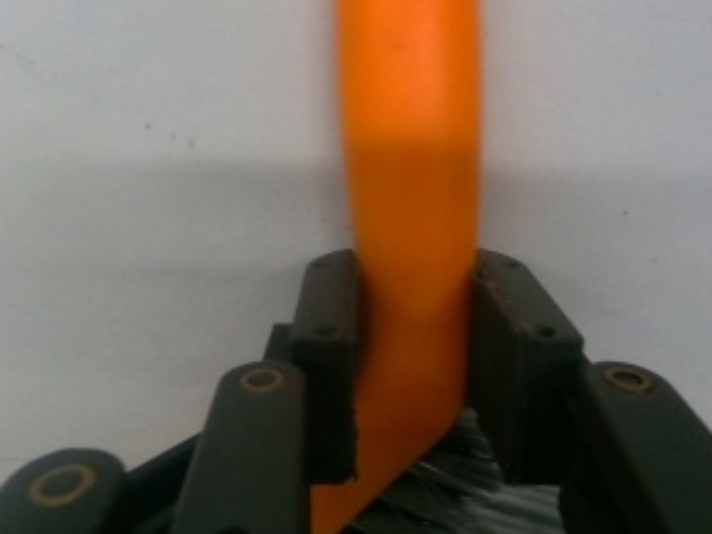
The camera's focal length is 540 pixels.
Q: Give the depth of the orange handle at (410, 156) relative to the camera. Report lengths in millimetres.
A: Approximately 78 millimetres.
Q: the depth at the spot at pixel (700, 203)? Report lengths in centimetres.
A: Approximately 10.4 centimetres.
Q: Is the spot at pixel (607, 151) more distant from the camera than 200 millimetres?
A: No.
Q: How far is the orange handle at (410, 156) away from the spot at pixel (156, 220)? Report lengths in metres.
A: Approximately 0.056 metres.
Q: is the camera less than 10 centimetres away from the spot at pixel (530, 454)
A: Yes.
